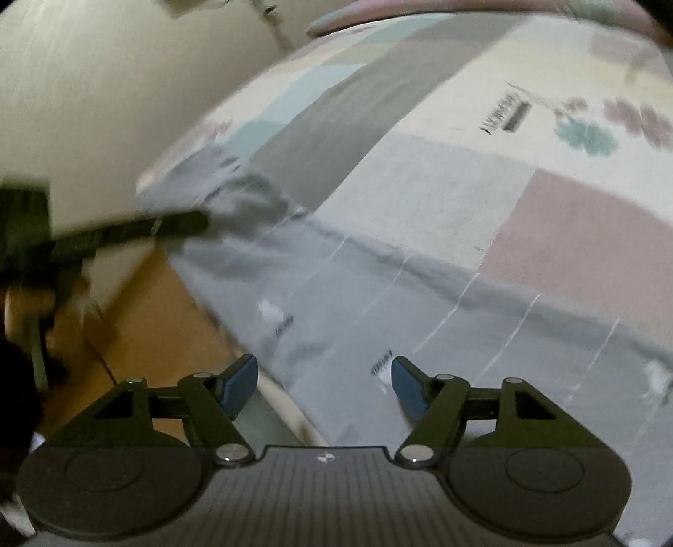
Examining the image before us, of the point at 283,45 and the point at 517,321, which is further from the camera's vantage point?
the point at 283,45

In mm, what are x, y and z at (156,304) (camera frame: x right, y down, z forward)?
(-799, 65, 1315)

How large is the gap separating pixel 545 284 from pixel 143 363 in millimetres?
1381

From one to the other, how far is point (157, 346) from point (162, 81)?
129.5cm

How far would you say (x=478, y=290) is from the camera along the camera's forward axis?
0.19m

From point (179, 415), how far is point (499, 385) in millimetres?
162

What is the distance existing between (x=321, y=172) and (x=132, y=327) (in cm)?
141.3

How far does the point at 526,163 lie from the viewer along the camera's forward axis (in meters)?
0.23

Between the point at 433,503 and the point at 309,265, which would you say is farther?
the point at 309,265

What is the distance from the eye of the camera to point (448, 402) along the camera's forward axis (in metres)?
0.08

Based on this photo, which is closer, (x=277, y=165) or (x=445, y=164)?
(x=445, y=164)

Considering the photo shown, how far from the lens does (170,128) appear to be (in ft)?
4.32

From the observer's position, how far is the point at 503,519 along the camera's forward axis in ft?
0.12

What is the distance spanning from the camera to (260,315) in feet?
0.88

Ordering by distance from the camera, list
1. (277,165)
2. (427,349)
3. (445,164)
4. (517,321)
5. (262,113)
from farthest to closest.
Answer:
(262,113), (277,165), (445,164), (427,349), (517,321)

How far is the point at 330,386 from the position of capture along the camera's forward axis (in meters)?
0.21

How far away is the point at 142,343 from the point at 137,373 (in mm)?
149

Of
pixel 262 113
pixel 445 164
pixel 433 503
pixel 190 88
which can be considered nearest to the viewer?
pixel 433 503

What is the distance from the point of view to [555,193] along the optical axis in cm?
20.3

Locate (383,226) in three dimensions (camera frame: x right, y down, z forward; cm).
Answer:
(4.8, -5.6, 26.7)

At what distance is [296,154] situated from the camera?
0.41 meters

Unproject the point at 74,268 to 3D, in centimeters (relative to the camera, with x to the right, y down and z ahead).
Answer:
(-19.9, -1.7, 18.7)

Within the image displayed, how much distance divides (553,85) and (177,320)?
1.34 meters
